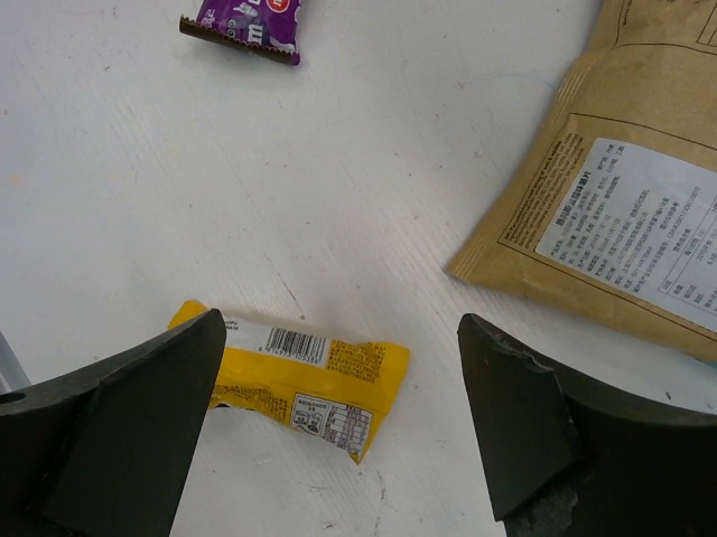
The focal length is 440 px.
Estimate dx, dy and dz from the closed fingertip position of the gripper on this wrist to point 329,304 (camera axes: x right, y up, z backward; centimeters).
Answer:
(-1.0, 0.0, -9.3)

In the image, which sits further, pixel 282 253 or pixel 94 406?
pixel 282 253

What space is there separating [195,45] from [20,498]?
0.254m

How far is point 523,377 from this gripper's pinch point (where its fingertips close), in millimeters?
70

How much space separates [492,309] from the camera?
0.238 metres

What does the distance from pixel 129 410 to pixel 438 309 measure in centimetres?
17.6

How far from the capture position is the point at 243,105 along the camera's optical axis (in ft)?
0.815

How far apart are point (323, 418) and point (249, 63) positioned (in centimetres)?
19.9

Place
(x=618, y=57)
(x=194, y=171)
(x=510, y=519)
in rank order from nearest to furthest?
(x=510, y=519), (x=618, y=57), (x=194, y=171)

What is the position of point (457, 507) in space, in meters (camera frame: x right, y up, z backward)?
(0.053, -0.126, -0.236)

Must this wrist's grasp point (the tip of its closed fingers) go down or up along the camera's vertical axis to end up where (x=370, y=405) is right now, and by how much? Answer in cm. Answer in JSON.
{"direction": "down", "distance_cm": 4.8}

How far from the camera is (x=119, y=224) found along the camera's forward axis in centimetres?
25.0

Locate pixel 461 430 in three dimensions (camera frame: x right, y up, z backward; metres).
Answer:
(0.055, -0.084, -0.237)

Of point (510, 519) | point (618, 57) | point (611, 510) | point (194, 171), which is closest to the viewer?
point (611, 510)

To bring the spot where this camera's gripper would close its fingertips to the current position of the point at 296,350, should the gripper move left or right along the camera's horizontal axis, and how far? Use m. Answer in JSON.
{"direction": "left", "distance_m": 0.025}

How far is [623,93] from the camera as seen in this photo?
195mm

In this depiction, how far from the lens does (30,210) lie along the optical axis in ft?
0.831

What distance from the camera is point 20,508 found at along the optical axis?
2.54 inches

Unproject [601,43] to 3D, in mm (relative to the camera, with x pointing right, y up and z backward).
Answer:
(122, 117, -219)

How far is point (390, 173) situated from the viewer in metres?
0.243

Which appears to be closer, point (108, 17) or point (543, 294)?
point (543, 294)

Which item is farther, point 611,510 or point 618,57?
point 618,57

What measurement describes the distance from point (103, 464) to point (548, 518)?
0.084 metres

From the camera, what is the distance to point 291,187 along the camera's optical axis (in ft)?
0.806

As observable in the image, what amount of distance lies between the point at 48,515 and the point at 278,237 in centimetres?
18.6

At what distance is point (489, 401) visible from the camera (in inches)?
4.65

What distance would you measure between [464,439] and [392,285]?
92 millimetres
